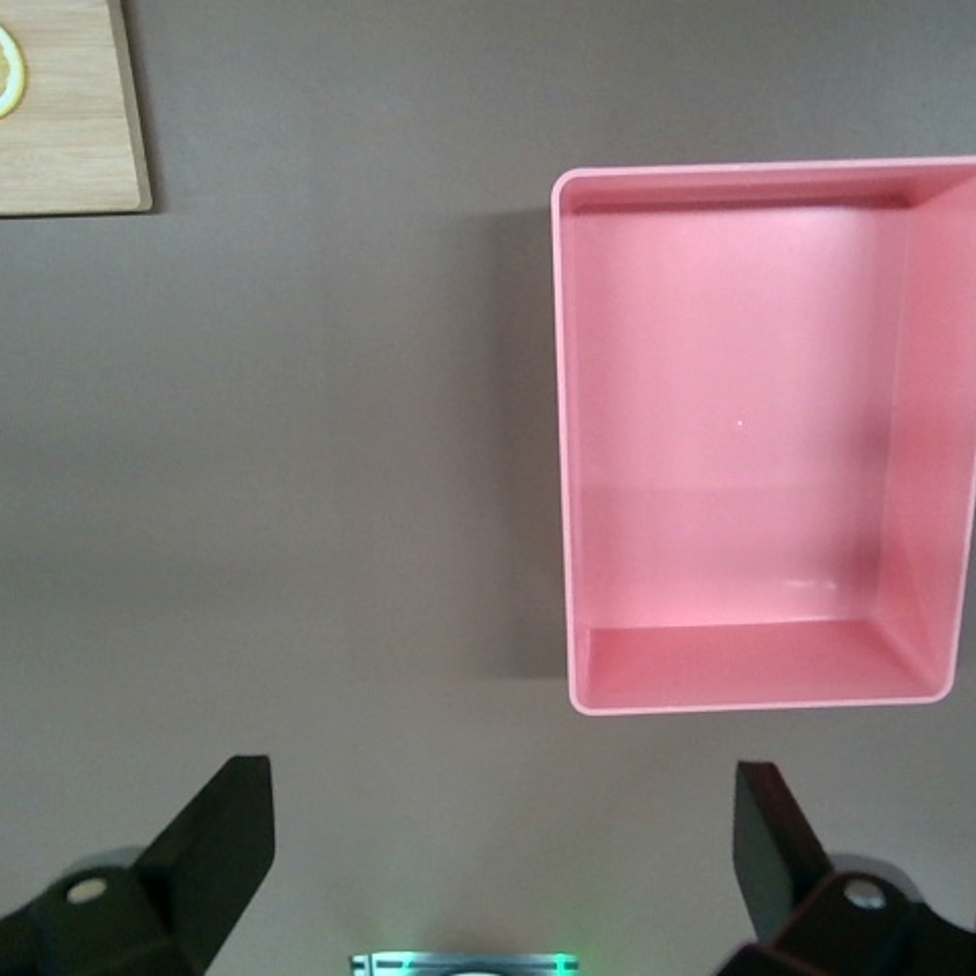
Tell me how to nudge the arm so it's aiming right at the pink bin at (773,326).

To center the pink bin at (773,326) on the tool axis, the gripper moves 15.4 cm to the right and 12.7 cm up.

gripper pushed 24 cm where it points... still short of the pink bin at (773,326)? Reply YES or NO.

YES.

